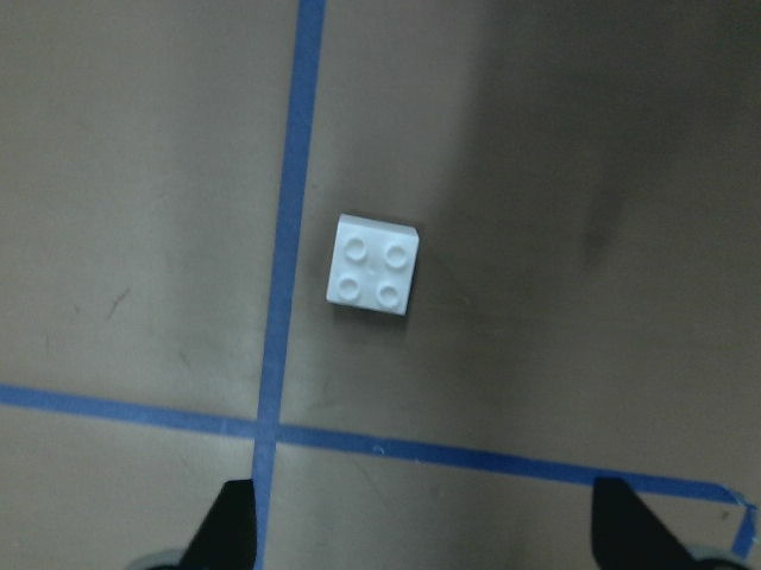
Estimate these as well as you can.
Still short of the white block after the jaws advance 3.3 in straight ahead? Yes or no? no
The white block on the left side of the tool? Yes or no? yes
